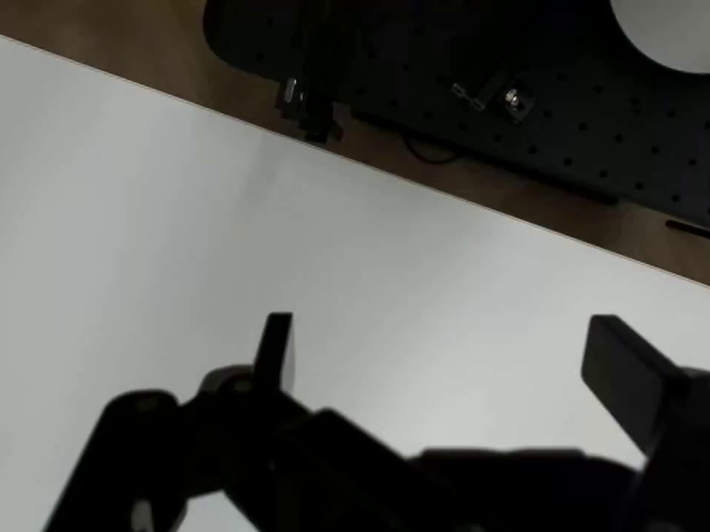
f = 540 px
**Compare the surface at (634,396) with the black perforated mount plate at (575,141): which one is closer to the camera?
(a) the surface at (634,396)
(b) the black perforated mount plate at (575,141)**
a

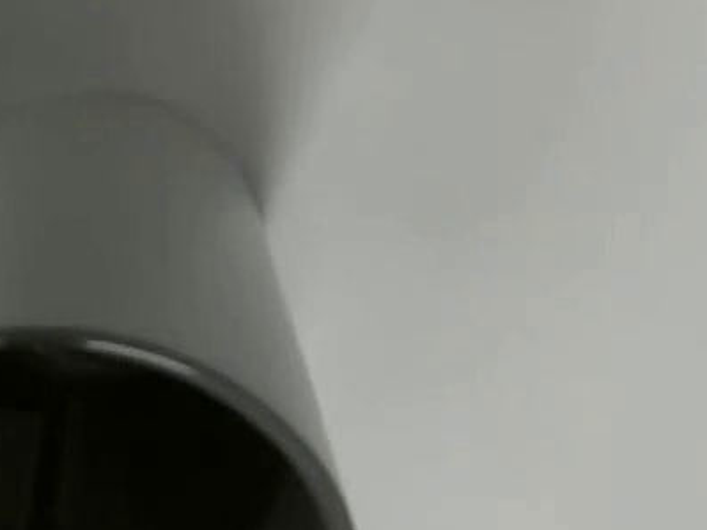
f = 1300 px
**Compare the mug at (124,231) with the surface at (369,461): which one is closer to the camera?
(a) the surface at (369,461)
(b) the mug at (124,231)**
b

